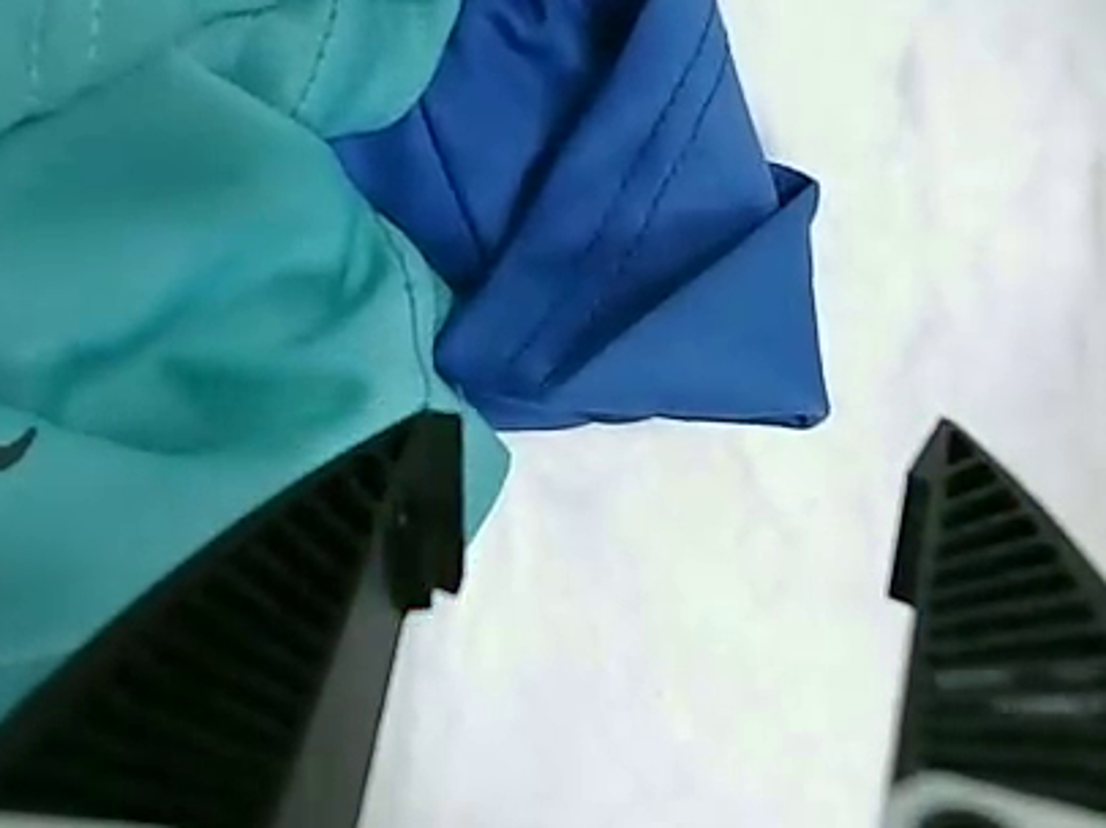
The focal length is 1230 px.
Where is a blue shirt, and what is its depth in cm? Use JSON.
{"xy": [619, 238], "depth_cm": 19.1}
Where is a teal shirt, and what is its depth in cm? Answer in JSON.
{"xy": [34, 31], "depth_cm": 13.1}
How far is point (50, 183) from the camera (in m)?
0.14
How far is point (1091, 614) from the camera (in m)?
0.10
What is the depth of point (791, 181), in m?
0.20
